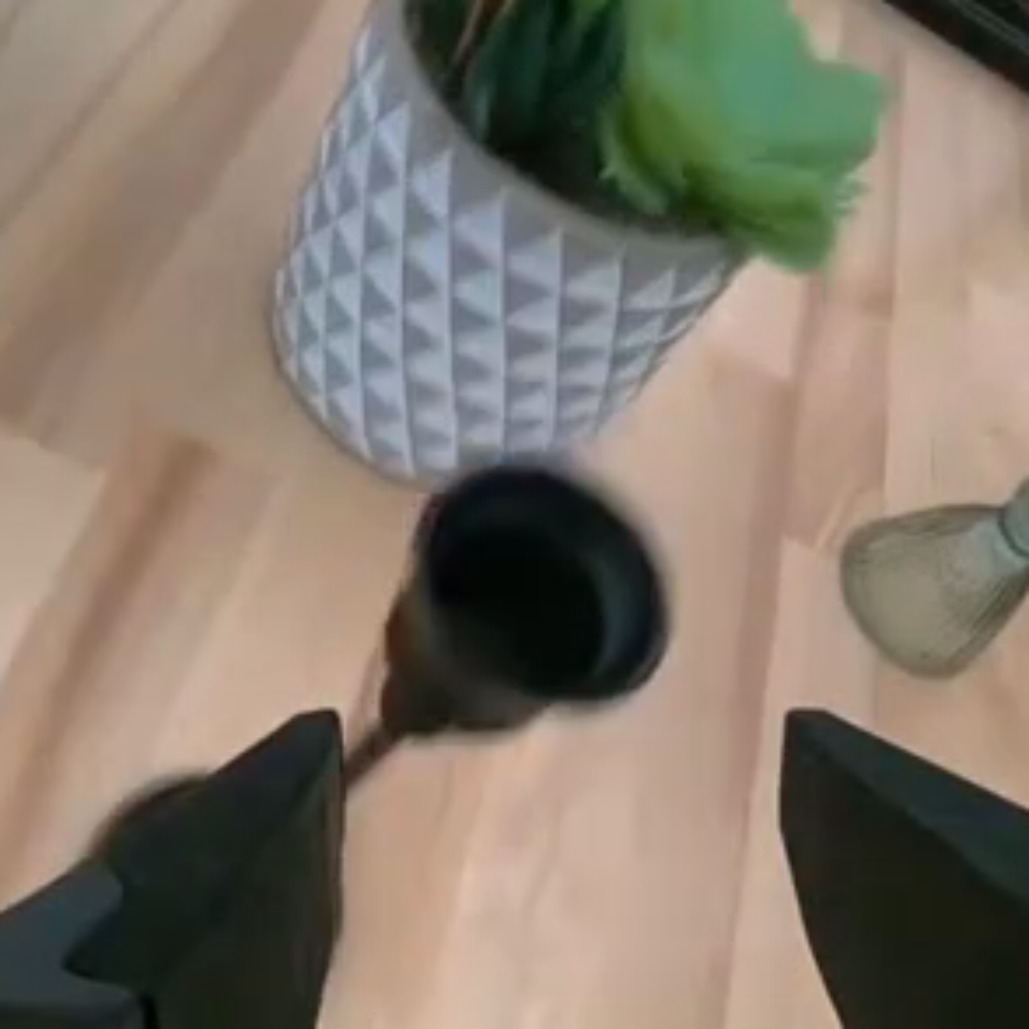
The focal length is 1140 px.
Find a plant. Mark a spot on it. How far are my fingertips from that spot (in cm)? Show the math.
Where the fingertips would meet: pixel (573, 771), depth ~ 11.0 cm
Plant: pixel (617, 57), depth ~ 26.8 cm
Forward = object depth - fingertip depth = 26.8 - 11.0 = 15.8 cm
Right of the fingertips ~ 2.5 cm
Down from the fingertips ~ -14.1 cm
Distance = sqrt(forward**2 + right**2 + down**2) = sqrt(15.8**2 + 2.5**2 + (-14.1)**2) = 21.3 cm
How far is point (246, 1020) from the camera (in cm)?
7.4
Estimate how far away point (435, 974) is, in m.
0.314
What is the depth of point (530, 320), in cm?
30.7
